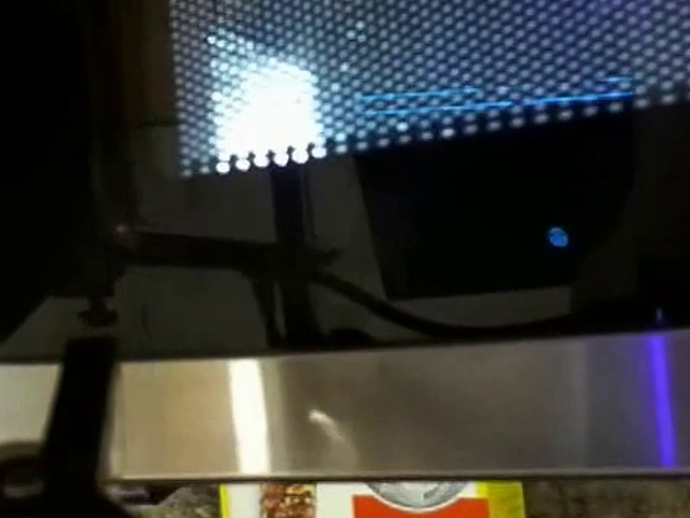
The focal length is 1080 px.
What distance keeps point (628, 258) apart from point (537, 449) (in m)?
0.037

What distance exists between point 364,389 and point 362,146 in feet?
0.162

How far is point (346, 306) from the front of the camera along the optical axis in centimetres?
20.9

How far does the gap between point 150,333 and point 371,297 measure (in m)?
0.049

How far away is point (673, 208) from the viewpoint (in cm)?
19.4

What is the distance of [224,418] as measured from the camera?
0.204 metres

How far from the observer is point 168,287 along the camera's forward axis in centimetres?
22.4

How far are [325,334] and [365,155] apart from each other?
3.6cm

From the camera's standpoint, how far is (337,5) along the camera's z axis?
0.220 m

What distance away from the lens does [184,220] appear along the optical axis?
226mm

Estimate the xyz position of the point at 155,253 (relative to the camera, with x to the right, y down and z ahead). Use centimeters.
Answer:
(-4.1, -0.1, 22.7)

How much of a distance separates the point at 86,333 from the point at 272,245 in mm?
46

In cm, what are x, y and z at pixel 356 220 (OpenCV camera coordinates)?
(0.2, -0.8, 21.3)

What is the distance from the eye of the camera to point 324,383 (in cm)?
20.0

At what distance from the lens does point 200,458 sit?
0.673ft

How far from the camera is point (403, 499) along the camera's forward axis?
0.489 metres

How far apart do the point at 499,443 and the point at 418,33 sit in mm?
81

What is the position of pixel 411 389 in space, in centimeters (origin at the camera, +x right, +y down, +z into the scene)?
(1.1, 2.3, 19.4)
